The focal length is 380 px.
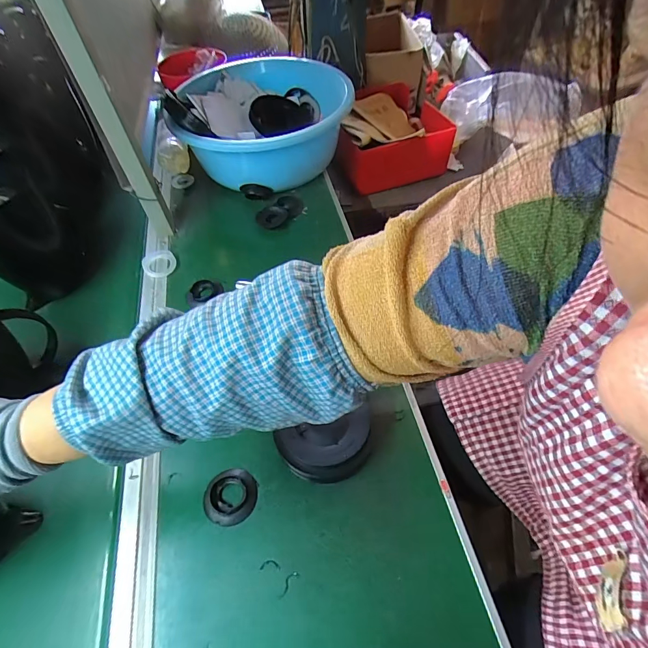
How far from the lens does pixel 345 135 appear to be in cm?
84.7

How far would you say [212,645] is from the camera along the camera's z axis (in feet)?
1.202

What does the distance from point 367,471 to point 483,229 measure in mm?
335

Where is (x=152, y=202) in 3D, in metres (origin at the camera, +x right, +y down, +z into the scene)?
(-0.299, -0.212, 0.658)

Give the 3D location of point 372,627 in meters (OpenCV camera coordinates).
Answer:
(0.047, 0.297, 0.369)

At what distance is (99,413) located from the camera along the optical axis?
0.266 m

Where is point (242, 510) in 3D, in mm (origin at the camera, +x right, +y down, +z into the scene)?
(-93, 213, 431)

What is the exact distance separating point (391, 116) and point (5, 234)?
0.924 meters

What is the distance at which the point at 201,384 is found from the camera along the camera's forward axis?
26.5cm

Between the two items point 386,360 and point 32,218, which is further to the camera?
point 32,218

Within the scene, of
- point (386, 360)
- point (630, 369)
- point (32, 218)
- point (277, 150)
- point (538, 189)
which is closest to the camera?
point (630, 369)

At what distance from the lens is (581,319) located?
0.184 m

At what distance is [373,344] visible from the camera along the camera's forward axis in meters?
0.237

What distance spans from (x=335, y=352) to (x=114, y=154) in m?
0.544

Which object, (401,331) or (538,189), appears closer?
(538,189)

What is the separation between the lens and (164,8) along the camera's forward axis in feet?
3.724

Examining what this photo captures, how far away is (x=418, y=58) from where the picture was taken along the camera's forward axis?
1.085 m

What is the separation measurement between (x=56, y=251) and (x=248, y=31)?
2.856 ft

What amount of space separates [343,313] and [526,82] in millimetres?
1127

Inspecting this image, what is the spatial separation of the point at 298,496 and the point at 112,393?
10.11 inches

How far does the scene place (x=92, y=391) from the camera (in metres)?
0.278

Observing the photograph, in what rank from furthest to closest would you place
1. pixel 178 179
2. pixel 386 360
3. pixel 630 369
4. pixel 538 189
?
1. pixel 178 179
2. pixel 386 360
3. pixel 538 189
4. pixel 630 369

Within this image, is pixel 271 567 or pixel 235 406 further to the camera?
pixel 271 567
